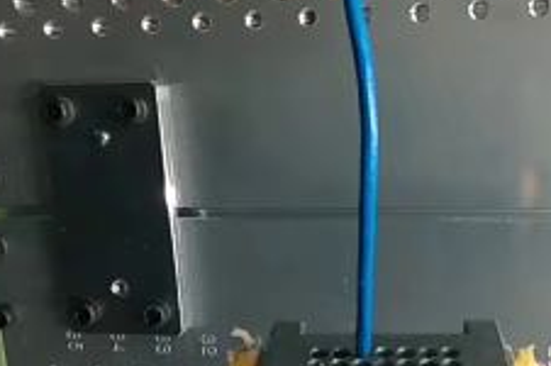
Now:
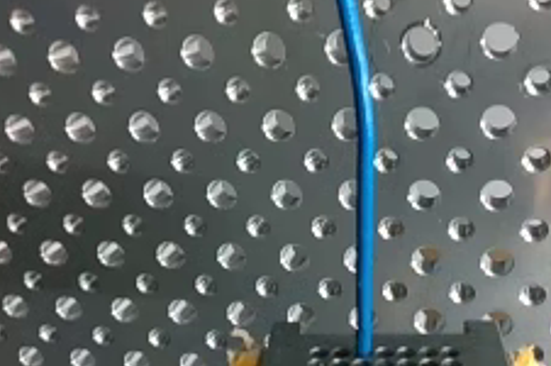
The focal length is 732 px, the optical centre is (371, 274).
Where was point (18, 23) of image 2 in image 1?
out of view
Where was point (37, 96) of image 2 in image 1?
out of view
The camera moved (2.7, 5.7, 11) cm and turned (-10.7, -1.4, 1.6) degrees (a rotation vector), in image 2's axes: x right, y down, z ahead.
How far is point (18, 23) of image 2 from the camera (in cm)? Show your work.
In image 1: out of view, so can't triangulate
Depth ~ 20.5 cm
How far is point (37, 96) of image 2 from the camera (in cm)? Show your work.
In image 1: out of view, so can't triangulate
Depth ~ 21.4 cm
